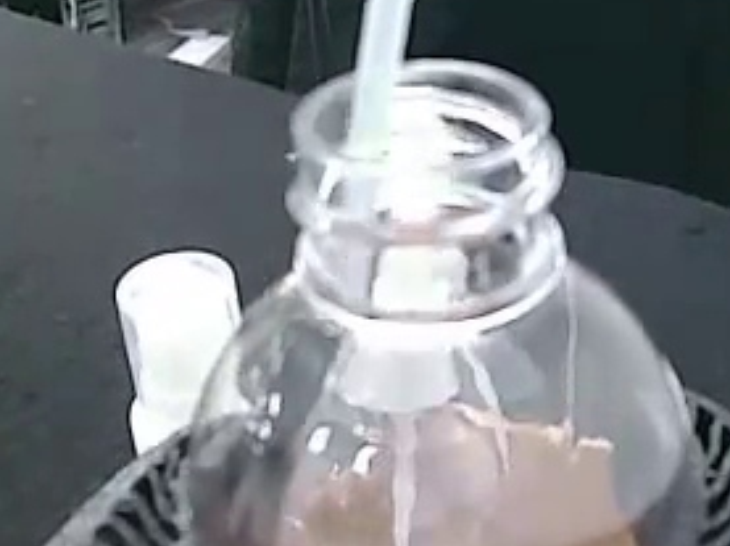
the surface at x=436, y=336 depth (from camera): 0.10m
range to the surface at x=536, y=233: 0.10m
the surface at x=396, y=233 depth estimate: 0.09m
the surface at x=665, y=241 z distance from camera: 0.54m
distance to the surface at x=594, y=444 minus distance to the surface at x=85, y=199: -0.48m
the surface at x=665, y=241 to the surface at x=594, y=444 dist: 0.45m
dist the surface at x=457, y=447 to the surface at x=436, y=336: 0.01m
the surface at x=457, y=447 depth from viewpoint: 0.10m
